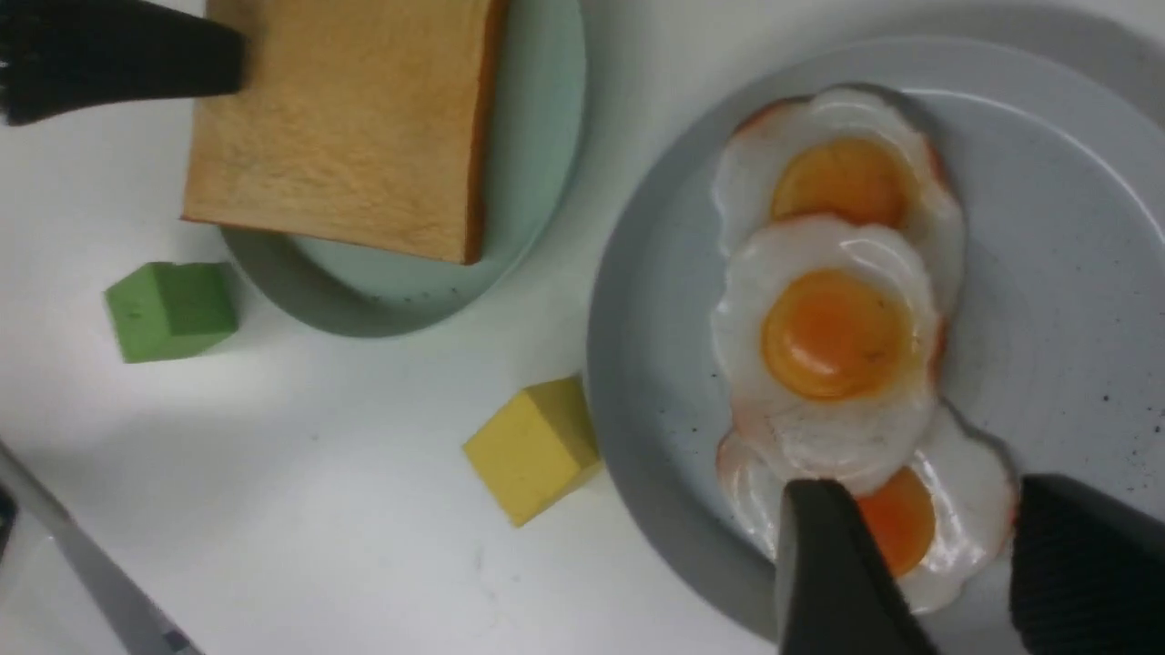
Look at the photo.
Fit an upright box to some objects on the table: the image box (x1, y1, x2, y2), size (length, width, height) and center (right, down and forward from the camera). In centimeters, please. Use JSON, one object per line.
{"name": "yellow cube", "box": [463, 378, 601, 527], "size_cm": [3.9, 3.6, 3.6], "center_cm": [-1.1, 4.2, 29.3]}

